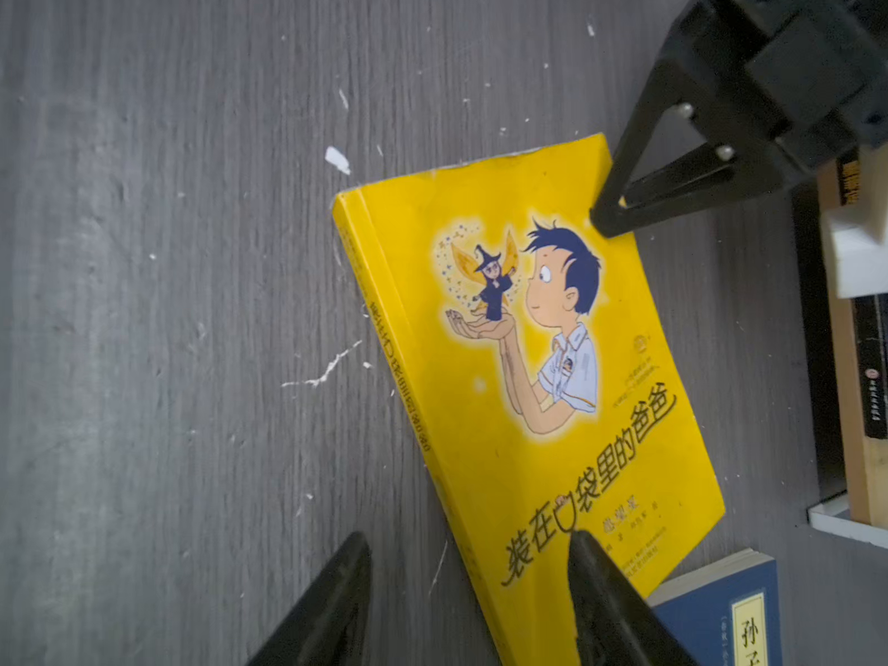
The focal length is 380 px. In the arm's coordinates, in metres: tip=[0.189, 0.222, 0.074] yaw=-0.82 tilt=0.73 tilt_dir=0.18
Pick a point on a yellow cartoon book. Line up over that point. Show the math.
Yellow cartoon book: pixel (512, 308)
Going straight down, the gripper lands at: (394, 487)
Offset right in the picture ≈ 0.046 m
Offset up in the picture ≈ 0.070 m
Picture right, in the arm's axes = (cos(yaw), sin(yaw)) = (cos(-0.82), sin(-0.82)) = (0.682, -0.731)
Picture up, in the arm's axes = (-sin(yaw), cos(yaw)) = (0.731, 0.682)
Move = offset right * picture right + offset up * picture up = 0.046 * (0.682, -0.731) + 0.070 * (0.731, 0.682) = (0.083, 0.014) m
New position = tip + move = (0.189, 0.222) + (0.083, 0.014) = (0.272, 0.236) m
Length of the move = sqrt(0.083^2 + 0.014^2) = 0.084 m
Lined up to begin with (within 0.02 m)? 0.084 >= 0.02, so no
